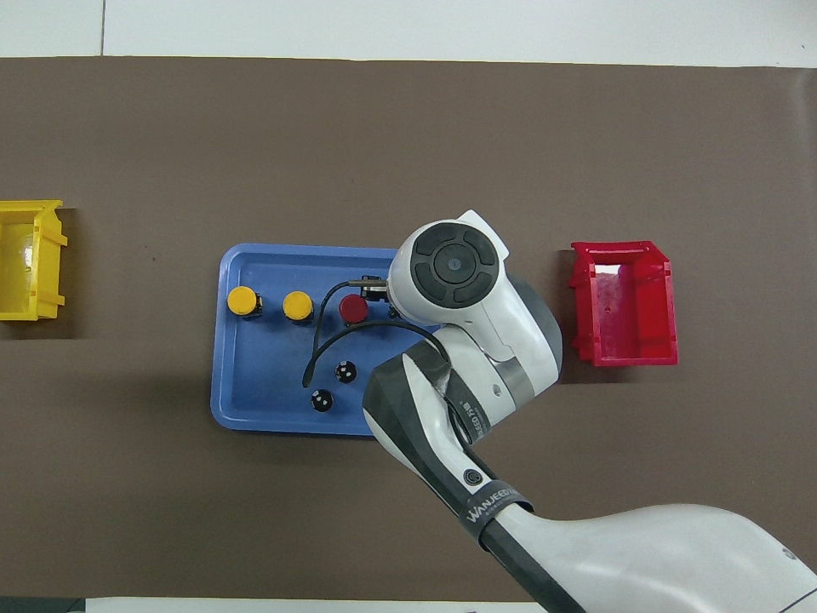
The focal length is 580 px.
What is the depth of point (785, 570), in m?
0.330
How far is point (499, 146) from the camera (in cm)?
88.6
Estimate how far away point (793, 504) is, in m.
0.822
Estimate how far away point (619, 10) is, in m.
0.912
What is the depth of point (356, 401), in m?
0.839
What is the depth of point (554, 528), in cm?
39.5
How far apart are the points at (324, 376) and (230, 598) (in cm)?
33.5
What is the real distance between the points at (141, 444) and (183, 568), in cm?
18.1
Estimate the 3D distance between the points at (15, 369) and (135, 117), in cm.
41.3
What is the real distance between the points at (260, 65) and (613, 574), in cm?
80.5
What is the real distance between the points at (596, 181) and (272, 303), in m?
0.520
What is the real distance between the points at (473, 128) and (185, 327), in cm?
52.5
